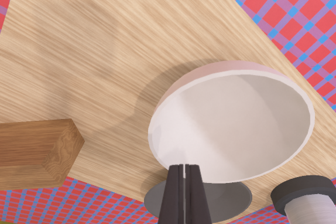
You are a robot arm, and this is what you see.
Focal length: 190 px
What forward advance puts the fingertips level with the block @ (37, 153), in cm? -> 4.9 cm
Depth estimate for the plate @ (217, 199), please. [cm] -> 29.1 cm
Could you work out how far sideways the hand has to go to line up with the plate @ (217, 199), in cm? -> right 5.0 cm
